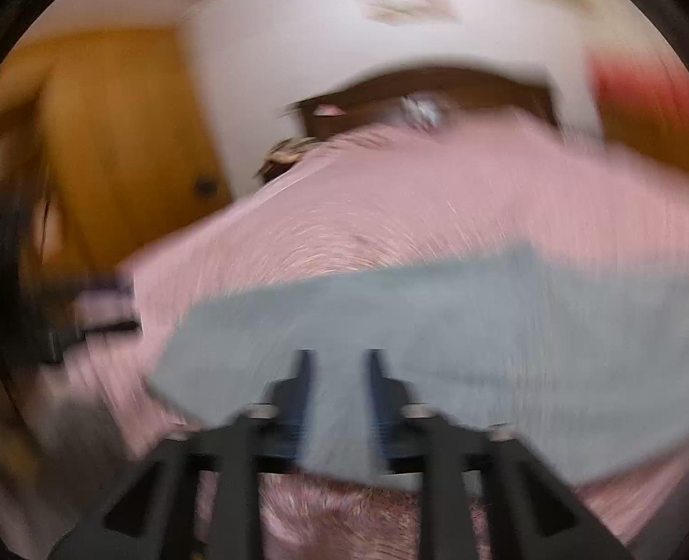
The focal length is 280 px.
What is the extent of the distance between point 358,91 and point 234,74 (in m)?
1.378

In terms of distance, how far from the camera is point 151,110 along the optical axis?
5.885 feet

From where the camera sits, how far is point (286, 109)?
7.587ft

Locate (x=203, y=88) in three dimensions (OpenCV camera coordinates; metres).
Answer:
(-1.563, -2.164, 2.339)

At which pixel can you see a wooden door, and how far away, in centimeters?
[122, 139], 158.6 centimeters

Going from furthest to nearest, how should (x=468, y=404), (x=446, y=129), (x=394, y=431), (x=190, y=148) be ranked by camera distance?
1. (x=190, y=148)
2. (x=446, y=129)
3. (x=468, y=404)
4. (x=394, y=431)

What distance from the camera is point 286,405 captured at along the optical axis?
83 millimetres

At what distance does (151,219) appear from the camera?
2011 millimetres

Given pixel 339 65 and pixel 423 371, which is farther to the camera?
pixel 339 65

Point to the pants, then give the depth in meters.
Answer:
(478,344), 0.164 meters

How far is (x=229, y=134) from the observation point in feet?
8.570

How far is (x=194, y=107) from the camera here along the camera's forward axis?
2284 mm

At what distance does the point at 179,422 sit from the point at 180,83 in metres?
3.243

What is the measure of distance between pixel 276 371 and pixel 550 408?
0.185 meters

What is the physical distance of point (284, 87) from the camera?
7.185 ft

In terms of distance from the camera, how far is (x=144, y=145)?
181.4 centimetres

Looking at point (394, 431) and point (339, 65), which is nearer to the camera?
point (394, 431)

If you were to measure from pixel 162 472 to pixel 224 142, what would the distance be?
3325 mm

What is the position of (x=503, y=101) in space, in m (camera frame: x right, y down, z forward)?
(1.260, -1.419, 1.645)
